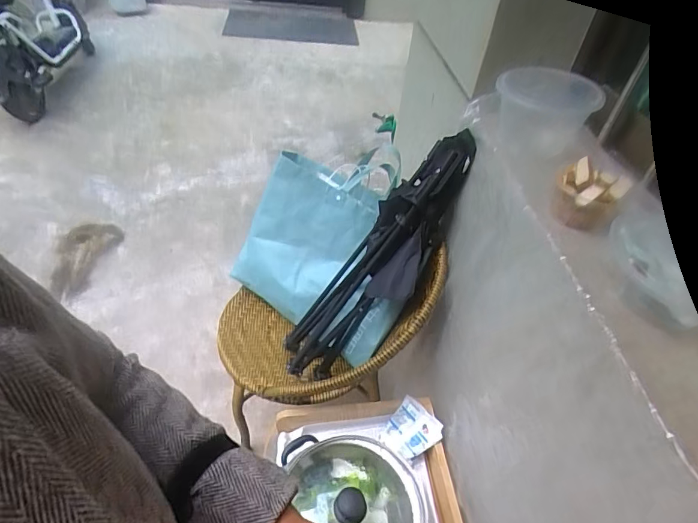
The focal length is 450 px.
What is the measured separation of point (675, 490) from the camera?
0.414m

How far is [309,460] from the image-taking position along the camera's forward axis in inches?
39.59

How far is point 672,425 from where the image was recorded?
42.9cm

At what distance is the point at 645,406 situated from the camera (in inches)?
17.91

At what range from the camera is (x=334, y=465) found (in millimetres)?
945

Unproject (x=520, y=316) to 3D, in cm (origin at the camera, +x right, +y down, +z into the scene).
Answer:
(26.1, 8.4, 68.2)

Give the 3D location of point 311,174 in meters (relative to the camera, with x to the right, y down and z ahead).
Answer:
(-0.099, -0.230, 1.190)

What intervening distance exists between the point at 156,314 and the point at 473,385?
53.46 inches

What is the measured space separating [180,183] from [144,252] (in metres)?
0.502

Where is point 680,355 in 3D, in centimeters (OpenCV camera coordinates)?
(36.4, 10.4, 49.2)

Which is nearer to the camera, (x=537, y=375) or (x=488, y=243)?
(x=537, y=375)

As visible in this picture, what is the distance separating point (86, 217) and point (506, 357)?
7.245 ft

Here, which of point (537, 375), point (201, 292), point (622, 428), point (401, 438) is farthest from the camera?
point (201, 292)

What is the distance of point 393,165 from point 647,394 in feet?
2.744

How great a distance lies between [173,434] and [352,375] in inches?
22.65

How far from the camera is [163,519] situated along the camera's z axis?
0.831ft

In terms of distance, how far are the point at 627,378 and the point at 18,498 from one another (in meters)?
0.525

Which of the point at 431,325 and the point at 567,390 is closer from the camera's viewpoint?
the point at 567,390

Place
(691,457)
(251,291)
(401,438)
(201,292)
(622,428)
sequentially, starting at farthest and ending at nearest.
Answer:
(201,292), (251,291), (401,438), (622,428), (691,457)

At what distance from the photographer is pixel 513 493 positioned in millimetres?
695

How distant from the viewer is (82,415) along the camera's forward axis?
21.1cm

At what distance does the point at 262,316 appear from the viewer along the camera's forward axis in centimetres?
128.6

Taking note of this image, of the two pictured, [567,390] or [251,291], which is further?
[251,291]
